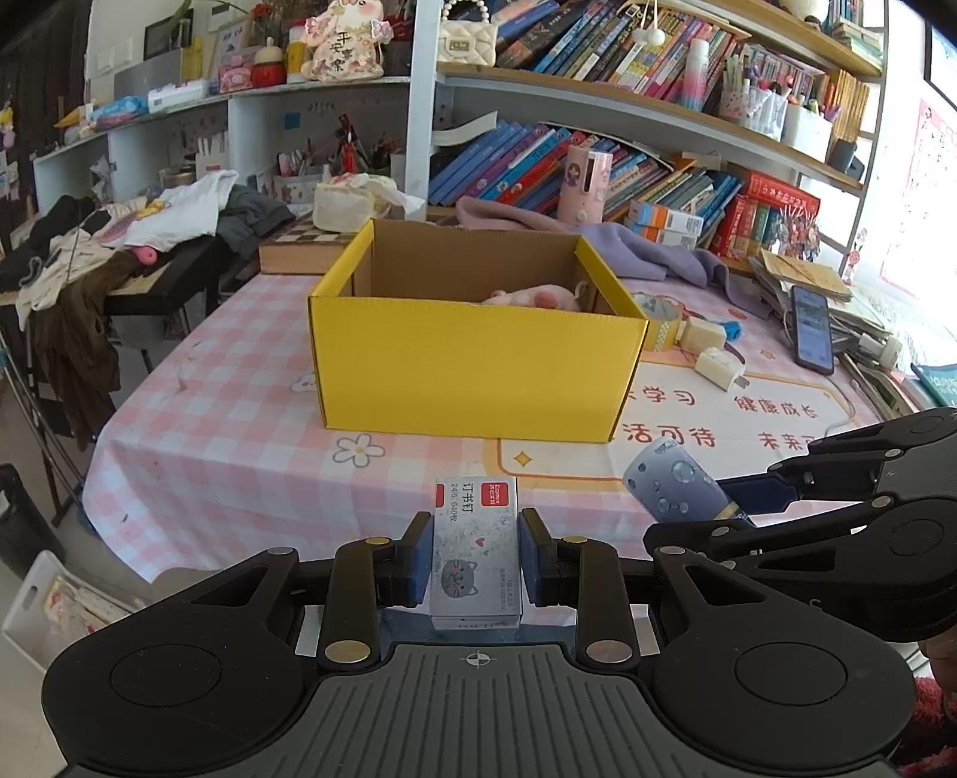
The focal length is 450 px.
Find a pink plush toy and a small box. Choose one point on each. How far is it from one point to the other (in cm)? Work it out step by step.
Pink plush toy: pixel (546, 295), depth ≈ 40.8 cm
Small box: pixel (477, 574), depth ≈ 13.2 cm
Gap in the image plane ≈ 17.2 cm
Depth gap = 40.8 - 13.2 = 27.6 cm
Distance = sqrt(gap in the image plane^2 + depth gap^2) = sqrt(17.2^2 + 27.6^2) = 32.5 cm
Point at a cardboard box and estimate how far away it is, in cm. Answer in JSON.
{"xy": [407, 355], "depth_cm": 30.9}
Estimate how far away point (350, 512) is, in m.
0.323
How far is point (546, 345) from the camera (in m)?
0.307
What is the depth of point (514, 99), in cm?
80.7
